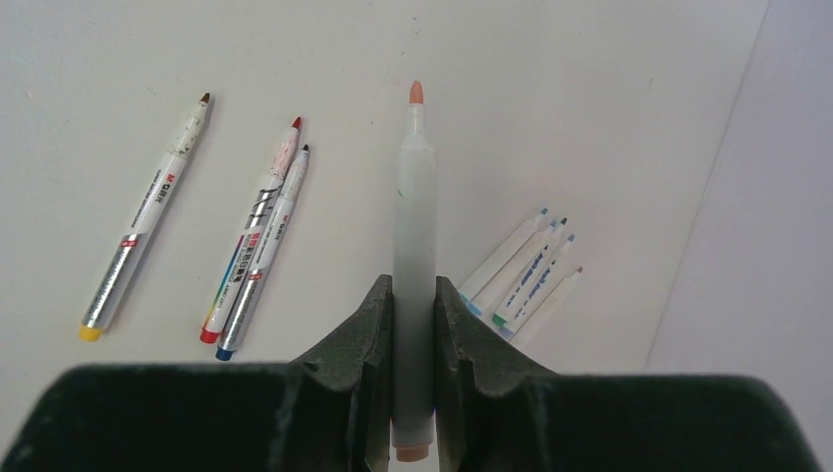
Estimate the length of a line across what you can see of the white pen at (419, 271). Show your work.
Actual span ≈ 1.2 cm
Opposite edges: (393, 271), (435, 271)
Span in pixels = 435 - 393 = 42 px
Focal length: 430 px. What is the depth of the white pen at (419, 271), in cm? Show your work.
Distance from the camera = focal length * actual span / span in pixels = 430 * 1.2 / 42 = 12.3 cm
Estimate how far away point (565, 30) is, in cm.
32.5
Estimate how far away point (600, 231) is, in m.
0.415
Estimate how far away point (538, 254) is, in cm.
36.7
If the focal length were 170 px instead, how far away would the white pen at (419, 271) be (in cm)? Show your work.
Distance from the camera = focal length * actual span / span in pixels = 170 * 1.2 / 42 = 4.9 cm
